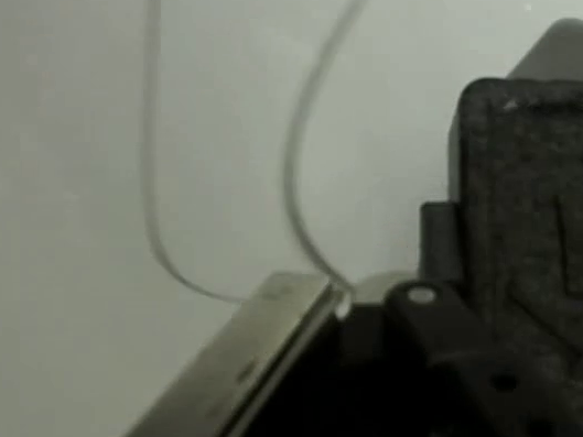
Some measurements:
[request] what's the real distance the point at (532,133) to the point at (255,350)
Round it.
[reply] That's roughly 8 centimetres.
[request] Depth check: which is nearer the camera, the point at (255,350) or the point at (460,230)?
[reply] Pretty sure it's the point at (255,350).
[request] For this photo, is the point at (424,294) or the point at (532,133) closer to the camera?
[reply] The point at (424,294), by the look of it.
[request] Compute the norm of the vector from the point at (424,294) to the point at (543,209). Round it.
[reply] That's roughly 4 centimetres.
